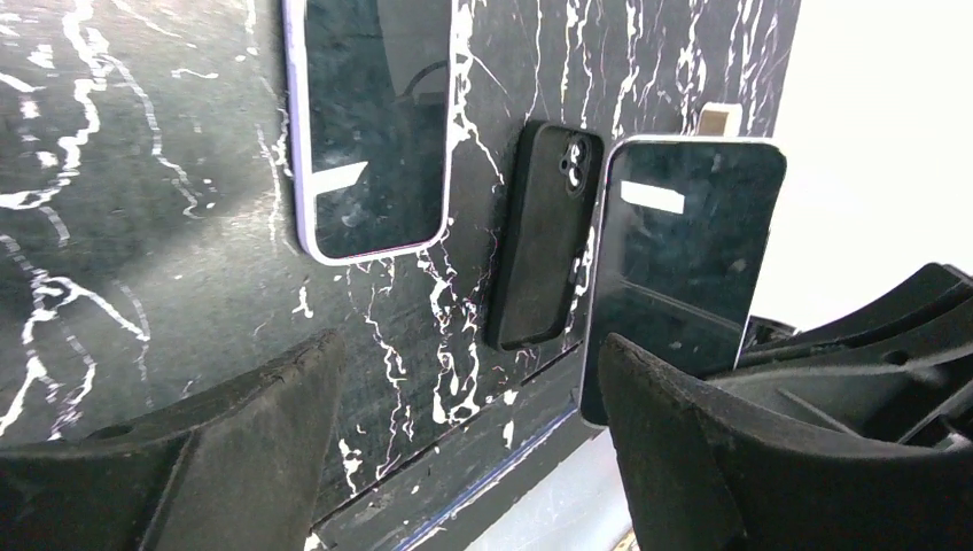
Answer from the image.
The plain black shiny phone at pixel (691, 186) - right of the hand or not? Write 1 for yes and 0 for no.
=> 1
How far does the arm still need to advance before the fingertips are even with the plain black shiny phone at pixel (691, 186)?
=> 7.5 cm
